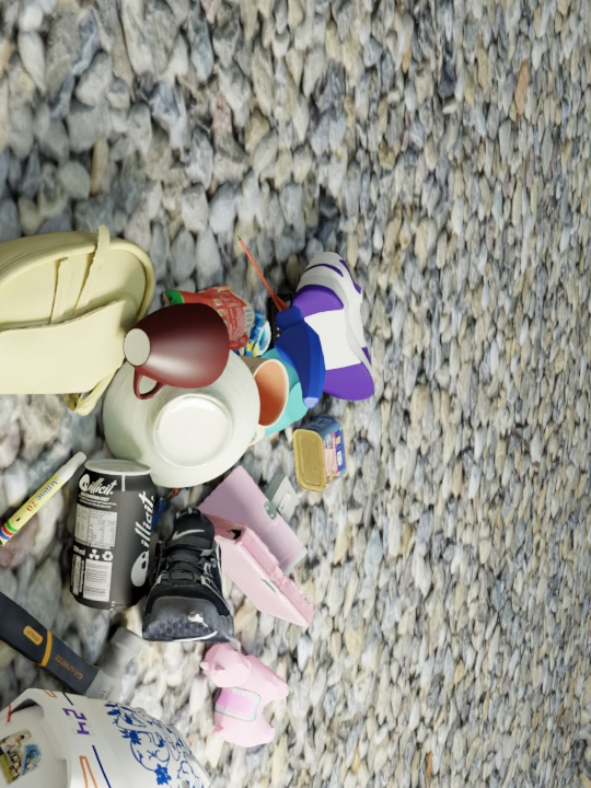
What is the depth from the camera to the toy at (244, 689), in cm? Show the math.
Opposite edges: (229, 643), (229, 742)
Physical size parallel to the image plane ≈ 13.0 cm
Size in the image = 742 - 643 = 99 px
Focal length ≈ 1000 px
Distance from the camera = focal length * physical size / size in the image = 1000 * 13.0 / 99 = 131.3 cm
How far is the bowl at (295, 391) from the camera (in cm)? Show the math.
Opposite edges: (274, 348), (275, 433)
Physical size parallel to the image plane ≈ 11.1 cm
Size in the image = sqrt((275 - 274)^2 + (433 - 348)^2) = 85 px
Distance from the camera = focal length * physical size / size in the image = 1000 * 11.1 / 85 = 130.6 cm
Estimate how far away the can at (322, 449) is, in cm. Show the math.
Opposite edges: (318, 415), (318, 492)
Physical size parallel to the image plane ≈ 10.8 cm
Size in the image = 492 - 415 = 77 px
Distance from the camera = focal length * physical size / size in the image = 1000 * 10.8 / 77 = 140.3 cm
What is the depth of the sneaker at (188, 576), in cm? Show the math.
Opposite edges: (188, 510), (188, 641)
Physical size parallel to the image plane ≈ 14.4 cm
Size in the image = 641 - 510 = 131 px
Distance from the camera = focal length * physical size / size in the image = 1000 * 14.4 / 131 = 109.9 cm
